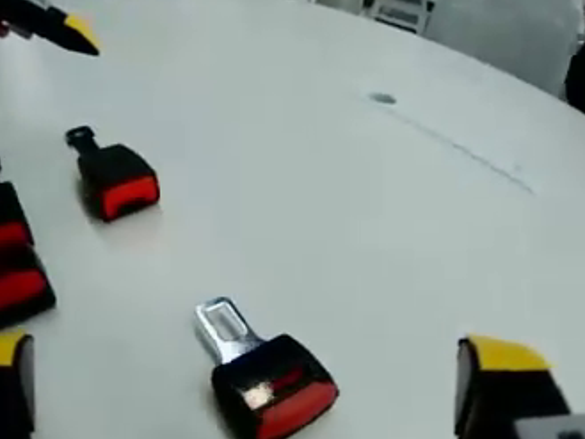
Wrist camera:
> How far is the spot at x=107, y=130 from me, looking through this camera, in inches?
13.8
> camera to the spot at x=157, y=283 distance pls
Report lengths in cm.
22.4
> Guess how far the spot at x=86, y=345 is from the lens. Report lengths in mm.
179
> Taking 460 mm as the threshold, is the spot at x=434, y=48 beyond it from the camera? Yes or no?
Yes.
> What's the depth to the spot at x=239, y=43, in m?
0.647
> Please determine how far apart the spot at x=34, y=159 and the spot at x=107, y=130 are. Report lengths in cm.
8.6
